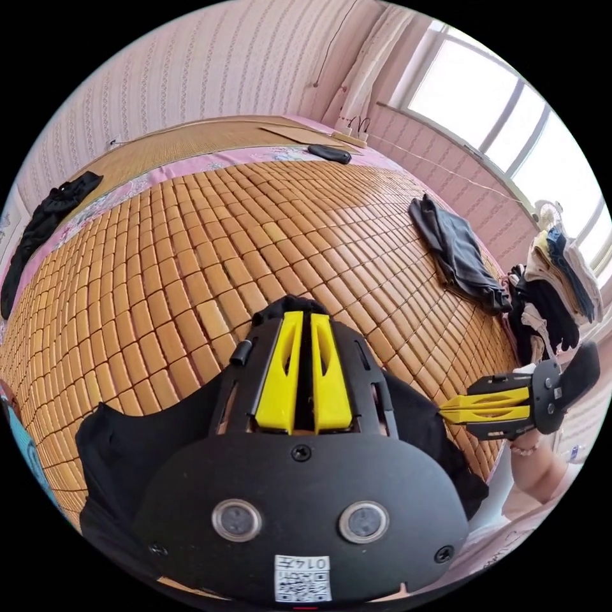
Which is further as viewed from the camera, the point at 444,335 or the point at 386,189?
the point at 386,189

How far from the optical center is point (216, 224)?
0.22 meters

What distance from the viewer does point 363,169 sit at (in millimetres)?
488

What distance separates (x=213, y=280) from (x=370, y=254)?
22.5 centimetres

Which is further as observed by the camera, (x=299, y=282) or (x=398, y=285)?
(x=398, y=285)

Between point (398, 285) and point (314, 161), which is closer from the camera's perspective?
point (398, 285)

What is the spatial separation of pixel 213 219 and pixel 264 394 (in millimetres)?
255

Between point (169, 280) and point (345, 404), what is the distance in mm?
212

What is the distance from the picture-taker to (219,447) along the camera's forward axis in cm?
4.4

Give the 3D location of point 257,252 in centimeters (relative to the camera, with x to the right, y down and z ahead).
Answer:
(-6.3, -7.3, 21.1)

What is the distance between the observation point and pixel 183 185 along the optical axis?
0.24m

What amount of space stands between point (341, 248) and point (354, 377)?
0.22m

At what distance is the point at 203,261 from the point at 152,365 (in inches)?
5.03

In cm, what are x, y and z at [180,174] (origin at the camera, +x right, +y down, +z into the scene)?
(-28.1, -30.3, 26.3)

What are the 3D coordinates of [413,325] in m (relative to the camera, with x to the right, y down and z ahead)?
(0.146, 0.018, 0.223)

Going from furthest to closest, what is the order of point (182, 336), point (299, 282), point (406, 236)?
1. point (406, 236)
2. point (299, 282)
3. point (182, 336)

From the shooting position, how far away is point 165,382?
12.7 cm

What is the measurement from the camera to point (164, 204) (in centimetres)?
21.3

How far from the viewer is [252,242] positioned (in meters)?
0.22

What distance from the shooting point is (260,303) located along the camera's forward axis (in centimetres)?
18.4

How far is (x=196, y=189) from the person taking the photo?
0.804 feet

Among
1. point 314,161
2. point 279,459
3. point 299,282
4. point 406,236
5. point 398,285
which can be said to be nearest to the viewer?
point 279,459

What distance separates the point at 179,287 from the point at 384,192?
0.54m
